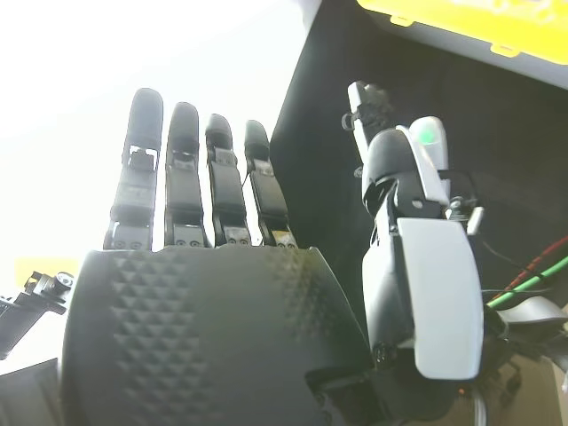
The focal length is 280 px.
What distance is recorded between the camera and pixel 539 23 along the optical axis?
0.838ft

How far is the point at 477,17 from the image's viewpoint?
28.1 centimetres

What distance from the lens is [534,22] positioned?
25.7 cm

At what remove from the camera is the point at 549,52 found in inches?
10.47

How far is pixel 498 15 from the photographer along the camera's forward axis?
0.27 metres
